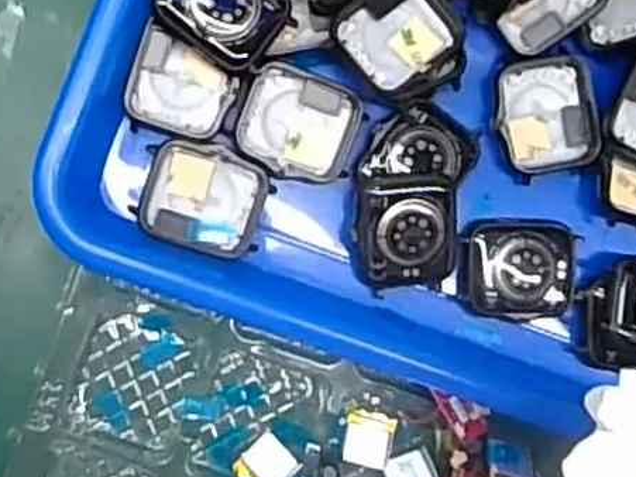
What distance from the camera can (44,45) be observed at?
1.102ft

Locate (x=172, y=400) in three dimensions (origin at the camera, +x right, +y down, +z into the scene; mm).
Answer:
(-56, 61, 344)

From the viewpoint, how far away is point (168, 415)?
1.126 feet

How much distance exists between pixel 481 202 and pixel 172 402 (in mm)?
140

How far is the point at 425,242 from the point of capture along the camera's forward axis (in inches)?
13.02

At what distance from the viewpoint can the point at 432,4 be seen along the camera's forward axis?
0.33 meters

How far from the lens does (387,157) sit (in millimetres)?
334

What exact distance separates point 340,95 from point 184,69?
0.06 m

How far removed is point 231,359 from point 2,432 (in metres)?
0.09

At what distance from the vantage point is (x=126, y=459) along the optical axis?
0.34m

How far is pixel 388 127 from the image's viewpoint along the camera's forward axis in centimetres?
33.7

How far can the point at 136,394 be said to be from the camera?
342 mm

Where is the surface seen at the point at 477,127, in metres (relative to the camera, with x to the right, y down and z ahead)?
(0.059, -0.041, 0.344)

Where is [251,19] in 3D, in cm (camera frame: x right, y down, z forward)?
(-2.3, -7.6, 31.3)

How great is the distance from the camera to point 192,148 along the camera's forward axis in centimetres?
31.9
